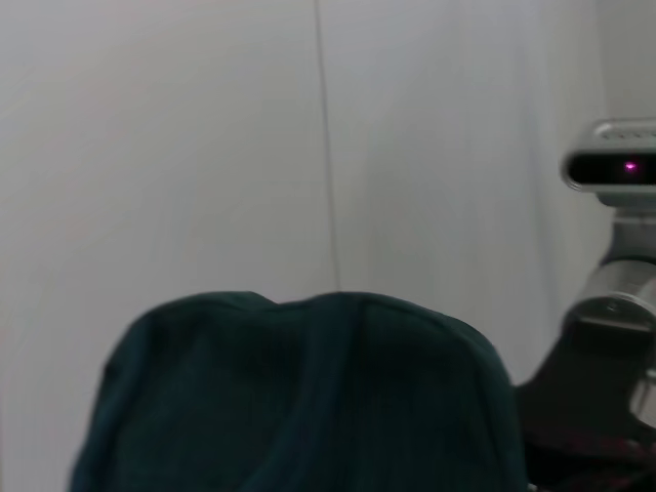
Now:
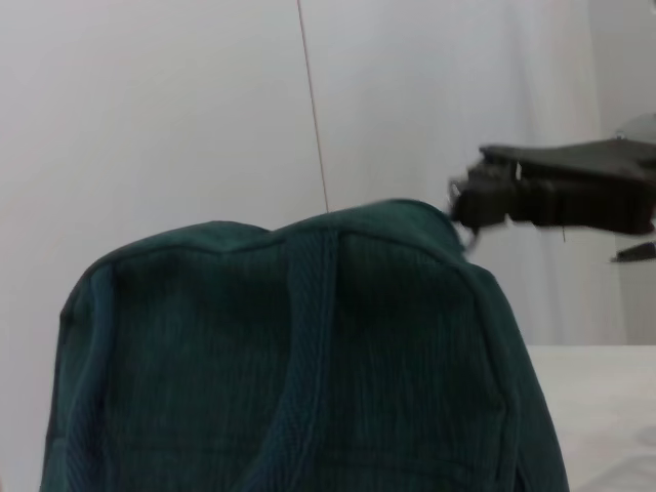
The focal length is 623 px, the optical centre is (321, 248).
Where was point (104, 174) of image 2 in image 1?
[136, 244]
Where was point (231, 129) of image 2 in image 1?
[255, 207]
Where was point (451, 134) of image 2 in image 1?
[465, 218]
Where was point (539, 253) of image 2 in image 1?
[552, 337]
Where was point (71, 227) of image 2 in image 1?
[102, 291]
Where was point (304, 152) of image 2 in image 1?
[322, 230]
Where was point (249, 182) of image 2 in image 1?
[268, 256]
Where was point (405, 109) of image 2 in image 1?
[420, 193]
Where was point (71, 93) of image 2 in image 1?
[114, 172]
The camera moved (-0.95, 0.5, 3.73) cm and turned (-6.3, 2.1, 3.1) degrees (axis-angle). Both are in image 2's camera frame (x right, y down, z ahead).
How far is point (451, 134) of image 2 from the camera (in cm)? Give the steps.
Match in image 1: (465, 218)
Lens distortion: small
Without the rotation = (465, 218) rotated by (6.3, -2.1, -3.1) degrees = (439, 142)
Shift in x = 439 - 451 = -12 px
Pixels from centre = 439 - 321 = 118 px
Depth = (focal length × move right - pixels from centre × move ahead) / shift = (623 × (-0.95) - 118 × 3.73) / (-12) = (-591.85 - 440.14) / (-12) = -1031.99 / (-12) = 86.0 cm
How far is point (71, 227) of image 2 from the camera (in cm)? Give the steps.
Match in image 1: (102, 291)
Lens distortion: small
Without the rotation = (102, 291) rotated by (6.3, -2.1, -3.1) degrees = (77, 235)
Shift in y = 235 - 227 = 8 px, too small to triangulate
Depth ≈ 45.4 cm
